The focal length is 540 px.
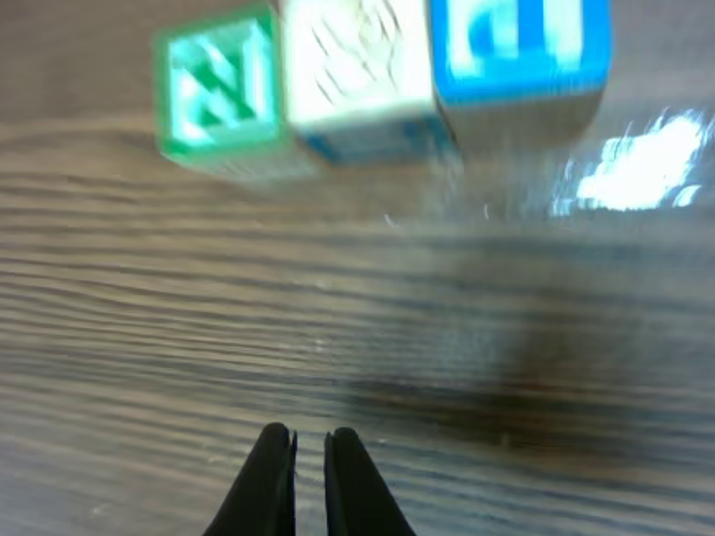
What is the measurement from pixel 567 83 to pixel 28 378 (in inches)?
6.70

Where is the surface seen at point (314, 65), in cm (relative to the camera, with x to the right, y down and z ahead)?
(-0.9, -4.1, 10.7)

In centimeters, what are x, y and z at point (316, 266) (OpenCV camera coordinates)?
(-1.1, 0.0, 13.7)

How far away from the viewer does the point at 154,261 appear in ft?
0.498

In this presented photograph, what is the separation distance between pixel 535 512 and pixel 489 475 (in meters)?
0.012

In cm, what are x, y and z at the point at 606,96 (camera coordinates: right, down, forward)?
(5.4, -3.8, 11.9)

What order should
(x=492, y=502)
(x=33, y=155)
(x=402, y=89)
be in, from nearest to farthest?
(x=402, y=89) < (x=492, y=502) < (x=33, y=155)

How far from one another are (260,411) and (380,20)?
9.8 centimetres

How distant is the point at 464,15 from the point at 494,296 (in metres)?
0.060

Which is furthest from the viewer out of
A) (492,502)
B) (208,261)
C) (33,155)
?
(33,155)

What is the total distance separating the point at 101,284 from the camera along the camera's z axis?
15.7cm

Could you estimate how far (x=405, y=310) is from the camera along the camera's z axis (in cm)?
13.0

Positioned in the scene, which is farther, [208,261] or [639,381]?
[208,261]

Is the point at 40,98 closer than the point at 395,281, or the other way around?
the point at 395,281

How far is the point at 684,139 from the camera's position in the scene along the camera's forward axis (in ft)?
0.376

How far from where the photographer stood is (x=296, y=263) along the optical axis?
0.139 metres

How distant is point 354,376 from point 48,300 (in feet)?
0.334

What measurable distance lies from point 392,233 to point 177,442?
0.272 ft

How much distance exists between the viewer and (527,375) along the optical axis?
12.2cm

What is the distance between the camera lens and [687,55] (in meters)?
0.115

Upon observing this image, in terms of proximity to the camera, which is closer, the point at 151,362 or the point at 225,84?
the point at 225,84

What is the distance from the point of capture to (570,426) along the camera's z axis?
0.119 m

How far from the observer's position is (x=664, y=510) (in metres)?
0.113
